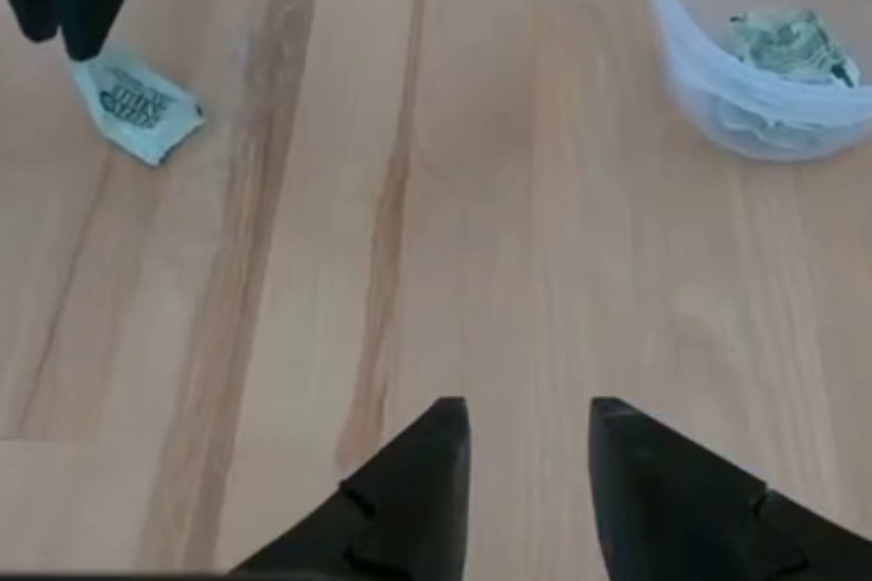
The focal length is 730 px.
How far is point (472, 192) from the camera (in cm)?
26.5
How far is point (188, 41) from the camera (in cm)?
30.6
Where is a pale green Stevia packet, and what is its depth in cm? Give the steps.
Position in the image: (147, 115)
Edges: (109, 139), (152, 73)
Apparent size = sqrt((152 - 109)**2 + (139 - 73)**2) = 79 px
Real size ~ 3.2 cm
Distance = focal length * real size / apparent size = 730 * 3.2 / 79 = 29.6 cm
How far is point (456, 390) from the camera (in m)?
0.23
